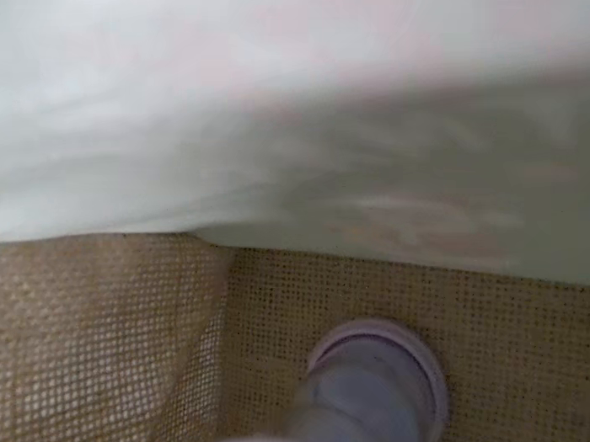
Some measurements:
In this photo, of the spot at pixel (469, 396) and the spot at pixel (115, 422), the more distant one is the spot at pixel (469, 396).
The spot at pixel (282, 319) has a depth from the camera of 0.188m.
A straight line from the spot at pixel (529, 414) to the spot at pixel (26, 364) would be 0.129m long.
The spot at pixel (161, 389) appears at a camera distance of 0.159m.
Looking through the camera, the spot at pixel (99, 337) is about 0.132m away.
From the camera's viewpoint, the closer of the spot at pixel (26, 364) and the spot at pixel (529, 414) is the spot at pixel (26, 364).
Measured in 3D, the distance from the spot at pixel (469, 396) to the spot at pixel (99, 337) is 0.104m.
